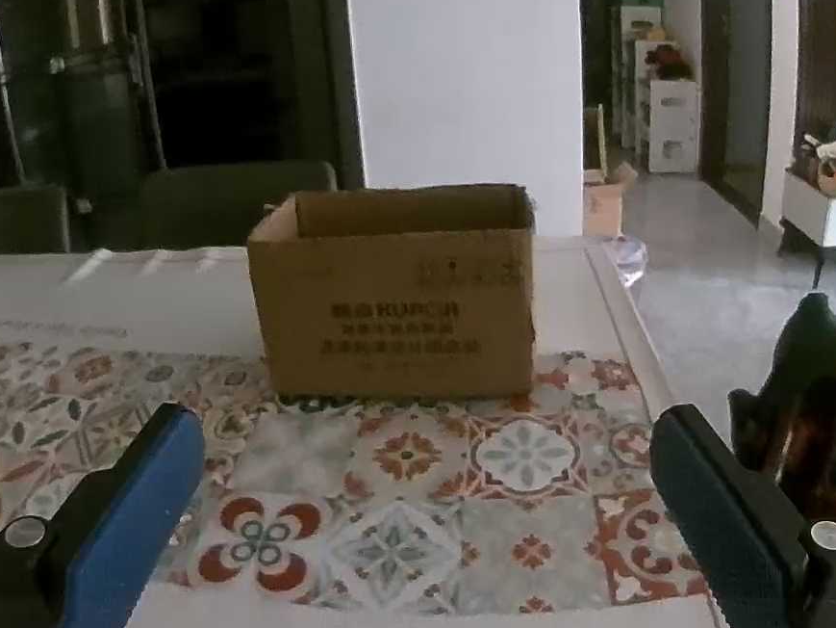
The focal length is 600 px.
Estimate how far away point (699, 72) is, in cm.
325.1
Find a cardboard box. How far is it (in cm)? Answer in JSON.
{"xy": [378, 293], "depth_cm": 46.5}
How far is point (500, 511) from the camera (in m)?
0.377
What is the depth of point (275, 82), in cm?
173.0
